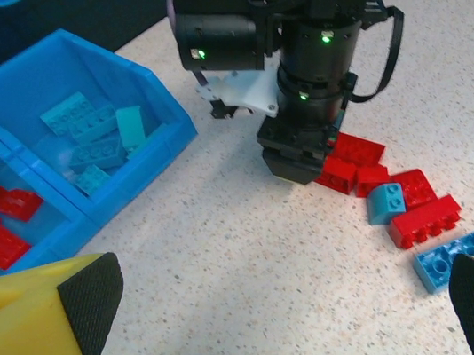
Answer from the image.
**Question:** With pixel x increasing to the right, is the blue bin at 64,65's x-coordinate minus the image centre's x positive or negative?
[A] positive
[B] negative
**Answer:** B

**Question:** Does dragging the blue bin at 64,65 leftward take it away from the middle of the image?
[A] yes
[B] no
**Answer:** A

